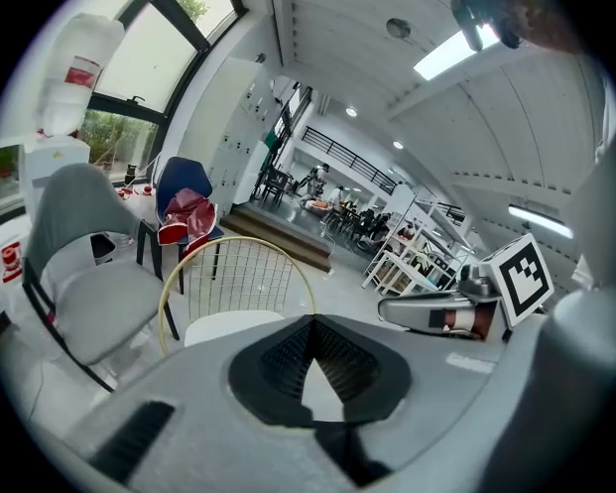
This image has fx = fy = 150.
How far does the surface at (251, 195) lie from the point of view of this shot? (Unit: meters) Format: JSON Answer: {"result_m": 2.971}
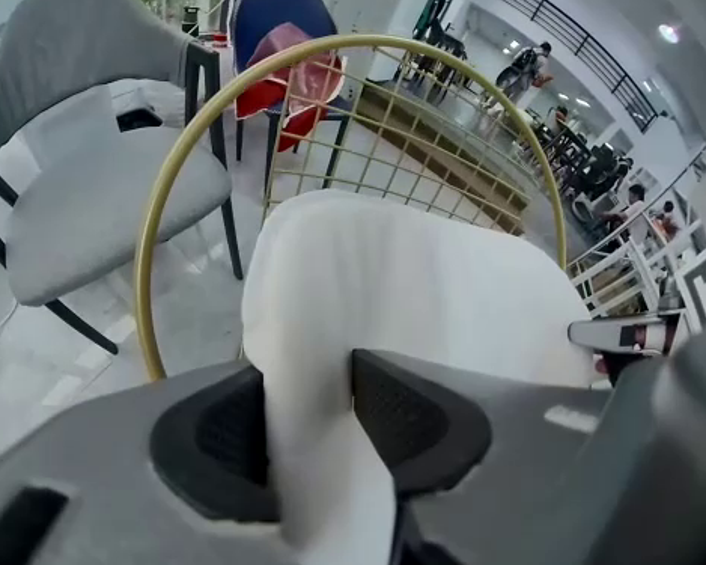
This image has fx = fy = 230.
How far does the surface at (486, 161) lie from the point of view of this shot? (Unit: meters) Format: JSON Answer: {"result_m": 1.768}
